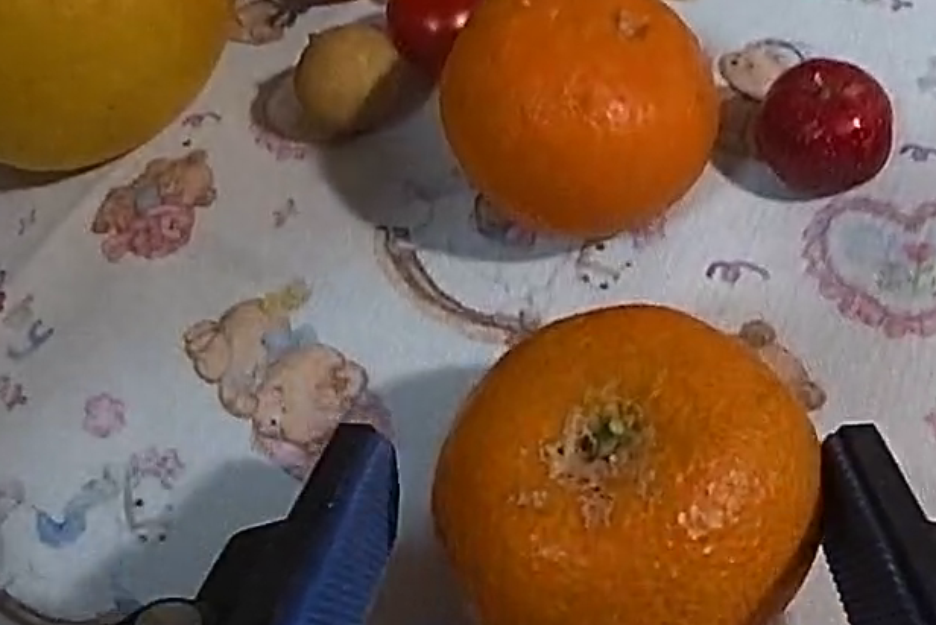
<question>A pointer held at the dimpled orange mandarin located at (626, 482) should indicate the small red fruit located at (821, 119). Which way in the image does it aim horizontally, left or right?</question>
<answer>Right</answer>
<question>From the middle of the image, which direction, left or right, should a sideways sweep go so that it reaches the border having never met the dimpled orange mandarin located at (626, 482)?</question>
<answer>Left</answer>
